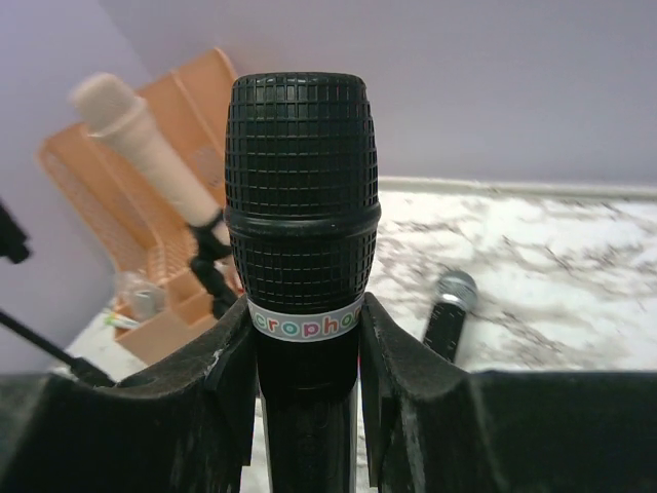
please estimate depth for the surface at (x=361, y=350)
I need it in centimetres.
Roughly 11.7 centimetres.
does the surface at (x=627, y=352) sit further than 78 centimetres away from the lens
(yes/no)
No.
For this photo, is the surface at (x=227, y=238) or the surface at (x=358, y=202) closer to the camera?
The surface at (x=358, y=202).
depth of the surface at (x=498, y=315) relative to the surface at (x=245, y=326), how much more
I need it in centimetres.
Roughly 34.9 centimetres.
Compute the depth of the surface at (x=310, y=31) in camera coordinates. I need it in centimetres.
Roughly 57.5 centimetres.
